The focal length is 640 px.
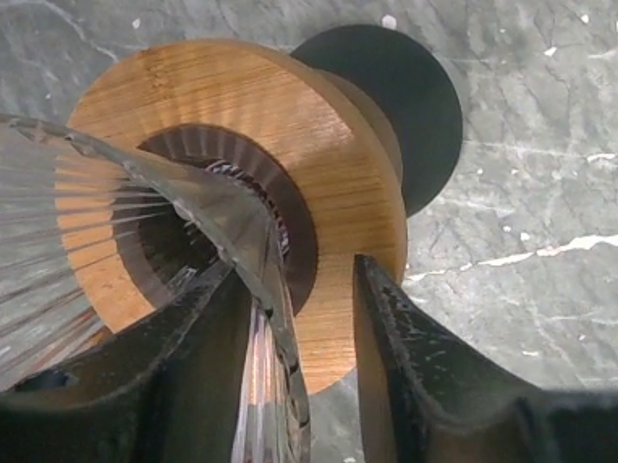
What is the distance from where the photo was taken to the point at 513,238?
0.932ft

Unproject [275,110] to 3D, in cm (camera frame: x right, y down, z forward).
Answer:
(-0.8, -2.8, 14.5)

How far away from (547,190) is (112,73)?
0.629 feet

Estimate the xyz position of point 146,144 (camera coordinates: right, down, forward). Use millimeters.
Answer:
(-41, -22, 161)

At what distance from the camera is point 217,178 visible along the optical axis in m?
0.149

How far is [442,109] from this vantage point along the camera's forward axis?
0.267 meters

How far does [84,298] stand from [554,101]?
19.5cm

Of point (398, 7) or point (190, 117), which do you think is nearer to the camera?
point (190, 117)

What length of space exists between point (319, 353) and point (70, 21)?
0.828 feet

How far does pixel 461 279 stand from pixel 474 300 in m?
0.012

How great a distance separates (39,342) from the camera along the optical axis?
176 millimetres

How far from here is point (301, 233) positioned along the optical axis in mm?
156

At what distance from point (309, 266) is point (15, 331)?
80 millimetres

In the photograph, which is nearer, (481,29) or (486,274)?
(481,29)

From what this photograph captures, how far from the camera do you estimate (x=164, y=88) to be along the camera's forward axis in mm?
153

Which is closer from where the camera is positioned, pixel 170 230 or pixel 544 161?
pixel 170 230

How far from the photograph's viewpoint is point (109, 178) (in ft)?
0.536

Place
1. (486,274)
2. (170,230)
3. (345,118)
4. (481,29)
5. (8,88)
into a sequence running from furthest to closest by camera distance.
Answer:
(8,88) > (486,274) > (481,29) > (170,230) > (345,118)

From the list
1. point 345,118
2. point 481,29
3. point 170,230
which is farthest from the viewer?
point 481,29

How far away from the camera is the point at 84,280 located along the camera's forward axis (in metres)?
0.186

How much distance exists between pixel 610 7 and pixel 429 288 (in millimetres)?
147

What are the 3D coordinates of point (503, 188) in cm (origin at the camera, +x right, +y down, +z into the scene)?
(8.6, -1.9, 27.7)

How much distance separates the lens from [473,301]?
302 mm
